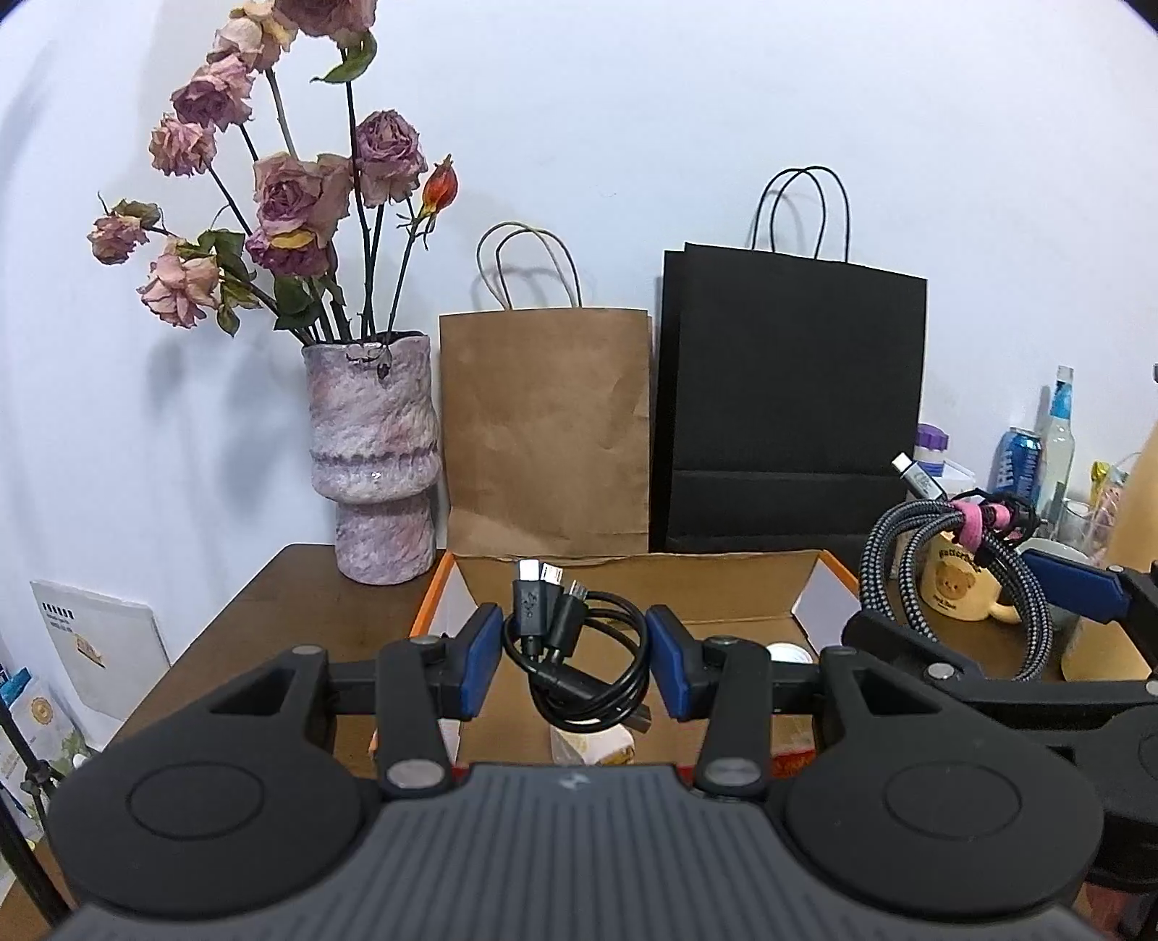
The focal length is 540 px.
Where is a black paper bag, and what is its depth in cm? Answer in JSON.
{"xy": [789, 360], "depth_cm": 44.9}
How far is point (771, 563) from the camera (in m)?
0.450
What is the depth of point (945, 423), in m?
0.581
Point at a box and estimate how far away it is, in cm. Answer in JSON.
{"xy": [758, 596], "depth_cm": 46.0}
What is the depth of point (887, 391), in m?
0.450
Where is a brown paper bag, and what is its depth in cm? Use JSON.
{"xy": [544, 393], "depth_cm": 50.9}
